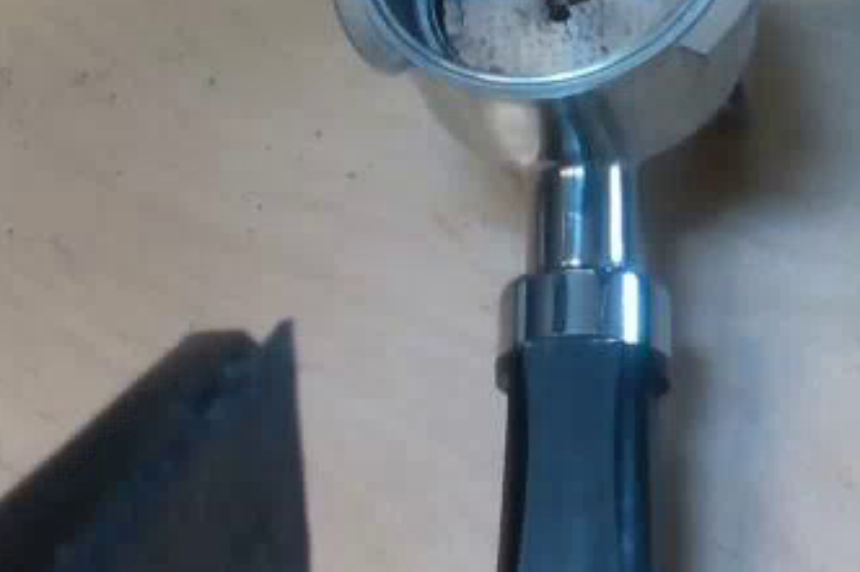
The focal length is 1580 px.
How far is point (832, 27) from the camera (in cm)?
30.0
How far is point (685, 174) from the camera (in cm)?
28.6
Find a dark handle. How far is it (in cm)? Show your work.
Location: (573, 570)
Opposite edges: (505, 490), (647, 494)
Size in pixels = √((647 − 505)² + (494 − 490)²) = 142 px
Actual size ≈ 2.0 cm
Distance = focal length × actual size / size in pixels = 1580 × 2.0 / 142 = 22.3 cm
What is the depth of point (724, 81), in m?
0.237
